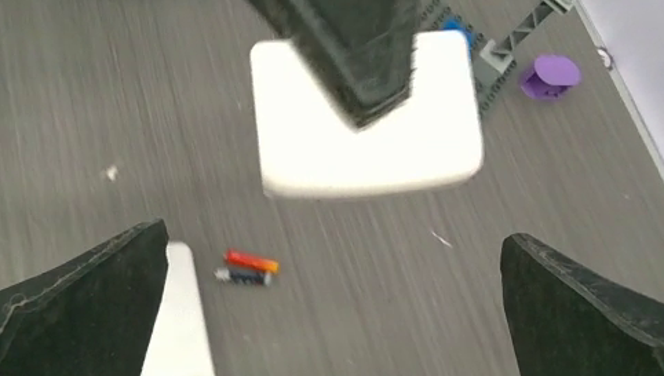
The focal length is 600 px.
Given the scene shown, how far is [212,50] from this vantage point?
0.550m

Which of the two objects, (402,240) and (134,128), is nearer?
(134,128)

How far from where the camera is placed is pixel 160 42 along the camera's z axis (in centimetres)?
53.4

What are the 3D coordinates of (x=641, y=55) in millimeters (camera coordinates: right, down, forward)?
(392, -168, 741)

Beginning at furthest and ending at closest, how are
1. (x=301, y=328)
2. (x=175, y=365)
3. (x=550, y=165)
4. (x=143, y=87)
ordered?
(x=550, y=165) → (x=143, y=87) → (x=301, y=328) → (x=175, y=365)

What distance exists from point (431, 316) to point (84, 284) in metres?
0.443

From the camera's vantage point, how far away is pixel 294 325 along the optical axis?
18.62 inches

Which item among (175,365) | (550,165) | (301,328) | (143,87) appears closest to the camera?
(175,365)

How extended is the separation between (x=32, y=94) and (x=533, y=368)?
18.24 inches

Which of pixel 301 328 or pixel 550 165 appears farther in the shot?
pixel 550 165

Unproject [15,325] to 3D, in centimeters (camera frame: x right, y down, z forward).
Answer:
(-4.5, 1.9, 8.5)

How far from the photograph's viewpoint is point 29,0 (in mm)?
507

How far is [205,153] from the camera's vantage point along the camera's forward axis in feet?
1.661

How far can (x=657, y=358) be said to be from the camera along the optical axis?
0.076m

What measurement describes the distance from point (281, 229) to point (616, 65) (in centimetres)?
53.4

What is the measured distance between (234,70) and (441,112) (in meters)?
0.445

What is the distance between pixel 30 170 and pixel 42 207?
3.1 centimetres

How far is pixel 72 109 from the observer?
1.579 feet

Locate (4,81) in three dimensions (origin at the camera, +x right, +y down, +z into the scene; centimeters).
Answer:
(-25.9, -8.4, 47.1)

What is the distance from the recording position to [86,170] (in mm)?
466

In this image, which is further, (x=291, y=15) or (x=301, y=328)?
(x=301, y=328)

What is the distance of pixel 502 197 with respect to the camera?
0.598m

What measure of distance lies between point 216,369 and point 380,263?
0.541 feet
